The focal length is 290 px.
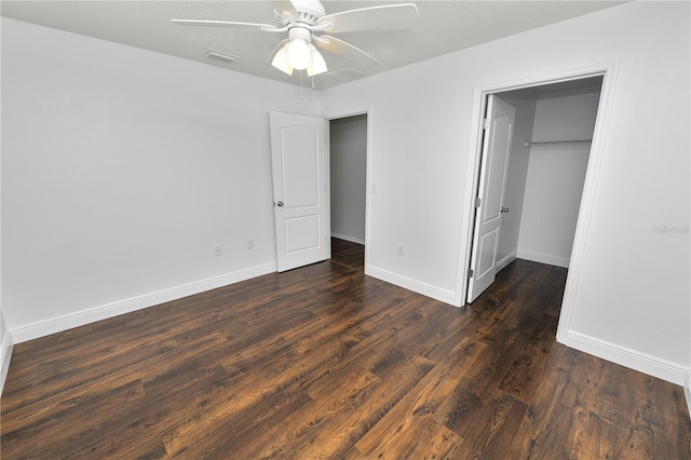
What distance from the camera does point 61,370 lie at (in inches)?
82.6

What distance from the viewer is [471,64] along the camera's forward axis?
2602 millimetres

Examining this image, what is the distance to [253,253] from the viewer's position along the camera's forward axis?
3768 mm

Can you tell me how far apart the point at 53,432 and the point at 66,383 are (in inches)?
18.1

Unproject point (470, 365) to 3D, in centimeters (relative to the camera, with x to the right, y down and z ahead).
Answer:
(92, 100, 216)

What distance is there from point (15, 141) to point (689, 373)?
16.4ft

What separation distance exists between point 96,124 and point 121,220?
85cm

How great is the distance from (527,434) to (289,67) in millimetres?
2564

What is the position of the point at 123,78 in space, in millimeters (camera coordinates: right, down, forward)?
(-1969, -1346, 2600)

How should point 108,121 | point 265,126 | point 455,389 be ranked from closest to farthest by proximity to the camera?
point 455,389 < point 108,121 < point 265,126

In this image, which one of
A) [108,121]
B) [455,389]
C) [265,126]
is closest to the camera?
[455,389]

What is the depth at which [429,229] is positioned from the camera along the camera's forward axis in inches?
125

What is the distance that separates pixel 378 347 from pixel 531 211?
347cm

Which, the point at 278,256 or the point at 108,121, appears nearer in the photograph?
the point at 108,121

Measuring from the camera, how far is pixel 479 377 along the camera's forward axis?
2041 millimetres

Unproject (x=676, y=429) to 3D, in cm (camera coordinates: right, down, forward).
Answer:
(186, 112, 165)

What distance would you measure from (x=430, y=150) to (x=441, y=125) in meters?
0.26

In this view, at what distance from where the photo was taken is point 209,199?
10.8ft

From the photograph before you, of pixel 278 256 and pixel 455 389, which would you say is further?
pixel 278 256

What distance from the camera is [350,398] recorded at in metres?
1.86

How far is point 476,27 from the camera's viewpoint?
7.21 ft

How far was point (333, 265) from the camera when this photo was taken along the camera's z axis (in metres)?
4.33

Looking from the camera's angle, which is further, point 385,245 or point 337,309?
point 385,245
